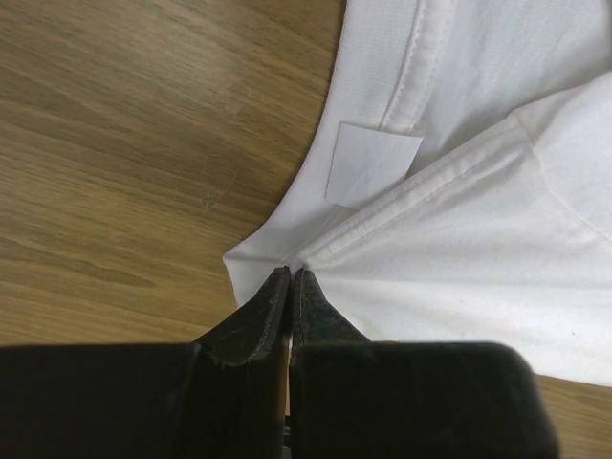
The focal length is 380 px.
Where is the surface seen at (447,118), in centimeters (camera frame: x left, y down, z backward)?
(-4.2, -3.6, -11.4)

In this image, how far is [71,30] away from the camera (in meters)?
0.103

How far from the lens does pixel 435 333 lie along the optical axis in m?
0.183

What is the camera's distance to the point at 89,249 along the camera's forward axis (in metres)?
0.157

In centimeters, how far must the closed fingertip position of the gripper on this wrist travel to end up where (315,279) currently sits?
2.3

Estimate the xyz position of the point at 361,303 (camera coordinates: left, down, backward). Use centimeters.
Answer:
(-2.3, 3.0, -16.3)

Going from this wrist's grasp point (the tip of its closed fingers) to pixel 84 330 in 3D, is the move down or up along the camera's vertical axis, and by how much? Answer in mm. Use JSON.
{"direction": "down", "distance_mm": 34}

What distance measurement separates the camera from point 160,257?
0.529ft

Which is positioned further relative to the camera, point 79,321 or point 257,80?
point 79,321

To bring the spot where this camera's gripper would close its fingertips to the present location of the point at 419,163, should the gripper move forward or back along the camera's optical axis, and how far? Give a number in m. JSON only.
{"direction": "back", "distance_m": 0.027}

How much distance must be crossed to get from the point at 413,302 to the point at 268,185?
3.17 inches

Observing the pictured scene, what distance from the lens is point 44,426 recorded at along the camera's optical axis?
0.098ft

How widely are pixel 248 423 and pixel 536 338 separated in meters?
0.184

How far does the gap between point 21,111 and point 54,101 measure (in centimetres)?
1.2

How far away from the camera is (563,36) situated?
9.9 centimetres

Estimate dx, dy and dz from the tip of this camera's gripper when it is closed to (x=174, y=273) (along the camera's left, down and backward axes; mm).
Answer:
(55, 1, -19)

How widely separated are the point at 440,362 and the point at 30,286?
0.198 meters

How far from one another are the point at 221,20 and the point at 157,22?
0.018 metres

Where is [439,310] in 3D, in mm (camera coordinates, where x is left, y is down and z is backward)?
(-59, 34, -168)

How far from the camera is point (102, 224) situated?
14.9 centimetres

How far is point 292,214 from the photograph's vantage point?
0.467 ft

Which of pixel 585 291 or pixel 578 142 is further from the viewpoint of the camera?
pixel 585 291

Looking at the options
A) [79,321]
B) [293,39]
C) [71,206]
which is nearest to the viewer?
[293,39]

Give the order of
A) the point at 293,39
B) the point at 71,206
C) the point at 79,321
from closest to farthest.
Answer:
the point at 293,39 < the point at 71,206 < the point at 79,321

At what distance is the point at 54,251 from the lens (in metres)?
0.158
